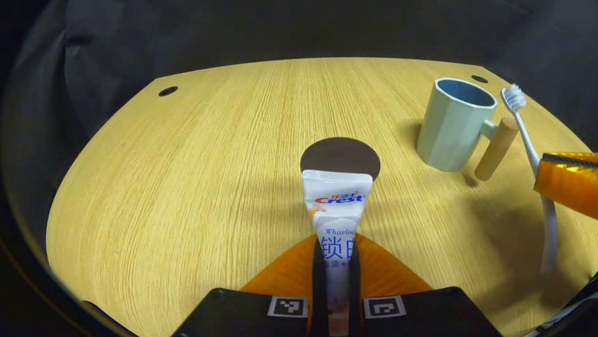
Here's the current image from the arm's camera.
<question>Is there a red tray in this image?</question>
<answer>no</answer>
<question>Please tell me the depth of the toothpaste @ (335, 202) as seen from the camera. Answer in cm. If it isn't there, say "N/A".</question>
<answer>13.0</answer>
